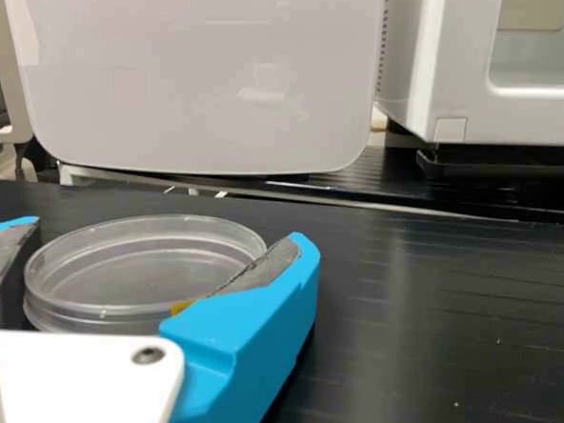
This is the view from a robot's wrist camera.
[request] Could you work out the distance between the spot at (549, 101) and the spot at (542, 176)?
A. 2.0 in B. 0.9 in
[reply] A.
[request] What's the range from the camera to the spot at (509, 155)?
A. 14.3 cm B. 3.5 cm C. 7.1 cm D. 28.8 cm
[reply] D.
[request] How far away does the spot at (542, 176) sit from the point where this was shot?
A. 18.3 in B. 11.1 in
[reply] B.
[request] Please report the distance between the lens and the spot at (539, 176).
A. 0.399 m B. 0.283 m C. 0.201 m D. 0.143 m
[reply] B.
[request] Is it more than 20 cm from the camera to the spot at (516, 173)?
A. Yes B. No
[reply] A.
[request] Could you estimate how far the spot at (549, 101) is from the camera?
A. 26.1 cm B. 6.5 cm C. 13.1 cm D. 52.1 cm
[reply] A.
